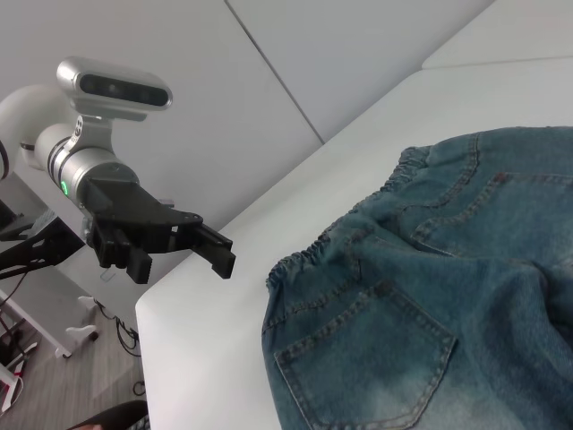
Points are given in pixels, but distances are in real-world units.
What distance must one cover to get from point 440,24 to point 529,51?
0.841 feet

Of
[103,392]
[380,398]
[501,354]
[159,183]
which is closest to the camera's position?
[501,354]

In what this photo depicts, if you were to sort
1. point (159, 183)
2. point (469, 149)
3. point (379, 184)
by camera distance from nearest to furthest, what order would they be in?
point (469, 149) < point (379, 184) < point (159, 183)

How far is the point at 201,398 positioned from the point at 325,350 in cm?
14.6

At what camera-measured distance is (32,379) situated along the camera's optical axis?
8.567 feet

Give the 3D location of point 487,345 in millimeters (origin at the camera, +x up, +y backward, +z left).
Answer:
(-73, -309, -110)

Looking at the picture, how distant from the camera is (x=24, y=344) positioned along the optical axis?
319.1cm

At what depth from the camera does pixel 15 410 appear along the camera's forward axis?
242.0cm

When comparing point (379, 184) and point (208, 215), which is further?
point (208, 215)

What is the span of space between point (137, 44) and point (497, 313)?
2.037ft

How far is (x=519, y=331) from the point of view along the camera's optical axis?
0.303 m

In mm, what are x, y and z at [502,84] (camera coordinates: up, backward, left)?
(154, -638, -245)

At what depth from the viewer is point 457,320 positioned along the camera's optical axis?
0.351 m

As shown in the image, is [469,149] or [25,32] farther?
[25,32]

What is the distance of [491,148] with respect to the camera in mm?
491

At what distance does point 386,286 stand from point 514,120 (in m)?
0.248

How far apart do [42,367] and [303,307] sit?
8.462 feet

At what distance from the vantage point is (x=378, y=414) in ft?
1.138

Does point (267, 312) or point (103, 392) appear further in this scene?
point (103, 392)

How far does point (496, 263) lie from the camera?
0.344 meters

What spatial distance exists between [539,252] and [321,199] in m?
0.357

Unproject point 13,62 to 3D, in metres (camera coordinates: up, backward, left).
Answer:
(0.202, -0.717, 0.365)

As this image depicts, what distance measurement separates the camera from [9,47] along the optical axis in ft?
2.331
